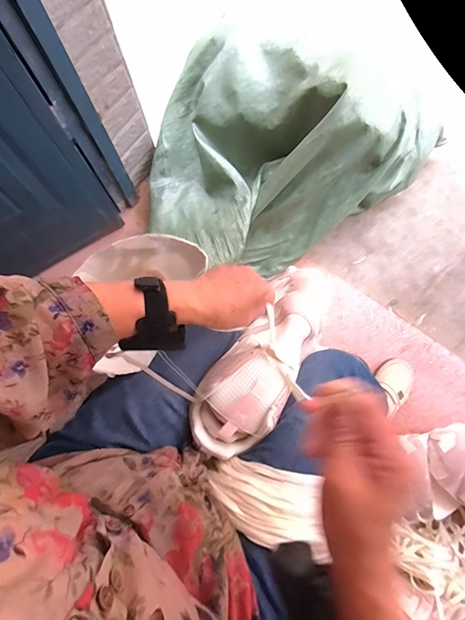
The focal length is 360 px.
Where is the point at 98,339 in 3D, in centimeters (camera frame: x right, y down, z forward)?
(-11.4, 2.5, 30.4)

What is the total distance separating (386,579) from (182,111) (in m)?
1.08

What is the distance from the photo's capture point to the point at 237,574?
1.118 feet

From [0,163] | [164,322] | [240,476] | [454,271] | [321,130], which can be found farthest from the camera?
[454,271]

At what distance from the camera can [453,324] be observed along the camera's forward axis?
3.096ft

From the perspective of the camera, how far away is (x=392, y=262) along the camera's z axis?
1.01 m

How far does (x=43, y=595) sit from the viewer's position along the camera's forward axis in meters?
0.17

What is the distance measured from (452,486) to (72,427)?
2.366ft

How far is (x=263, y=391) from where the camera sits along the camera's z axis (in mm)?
440

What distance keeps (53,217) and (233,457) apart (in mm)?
703

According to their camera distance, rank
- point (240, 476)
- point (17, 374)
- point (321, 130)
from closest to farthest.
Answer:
point (17, 374) < point (240, 476) < point (321, 130)

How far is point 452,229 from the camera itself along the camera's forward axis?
41.14 inches

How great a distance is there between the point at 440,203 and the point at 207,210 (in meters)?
0.72

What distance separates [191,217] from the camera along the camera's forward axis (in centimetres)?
95.7

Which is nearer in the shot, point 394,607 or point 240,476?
point 394,607

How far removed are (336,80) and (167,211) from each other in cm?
49.8

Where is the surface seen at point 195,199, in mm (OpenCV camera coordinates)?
(-103, -307, 991)

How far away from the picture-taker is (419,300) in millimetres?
970

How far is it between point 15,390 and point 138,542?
0.461ft

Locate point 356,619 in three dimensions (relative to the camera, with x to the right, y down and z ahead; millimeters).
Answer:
(70, 174, 201)

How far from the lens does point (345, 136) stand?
79.8 cm

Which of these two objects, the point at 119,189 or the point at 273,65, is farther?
the point at 119,189

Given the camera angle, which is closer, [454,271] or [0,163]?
[0,163]
